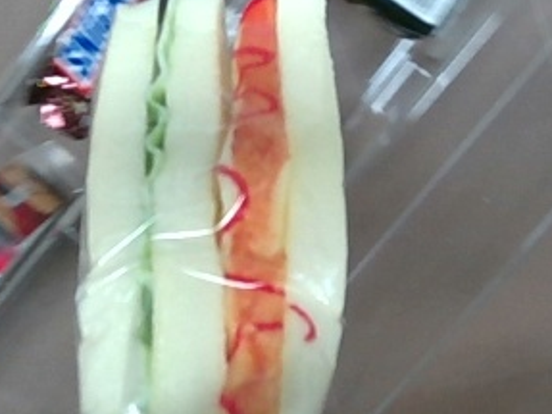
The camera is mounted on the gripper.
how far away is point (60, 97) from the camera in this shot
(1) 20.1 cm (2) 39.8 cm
2
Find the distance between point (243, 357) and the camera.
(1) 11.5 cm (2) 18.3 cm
1
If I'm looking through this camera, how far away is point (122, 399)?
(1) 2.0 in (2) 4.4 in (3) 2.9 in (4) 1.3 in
2
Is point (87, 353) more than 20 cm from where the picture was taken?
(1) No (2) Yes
1
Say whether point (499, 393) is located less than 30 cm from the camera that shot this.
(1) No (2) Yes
1
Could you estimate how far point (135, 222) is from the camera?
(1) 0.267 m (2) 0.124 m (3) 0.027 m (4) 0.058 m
2
